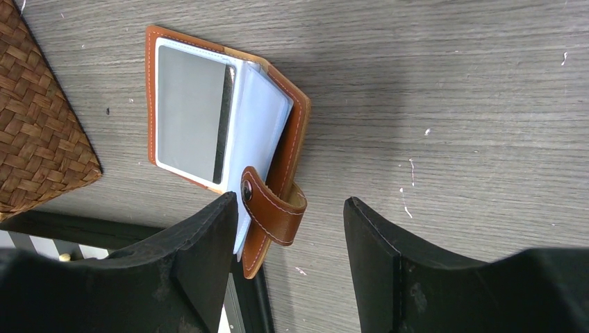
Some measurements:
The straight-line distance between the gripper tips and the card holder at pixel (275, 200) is 1.7 centimeters.
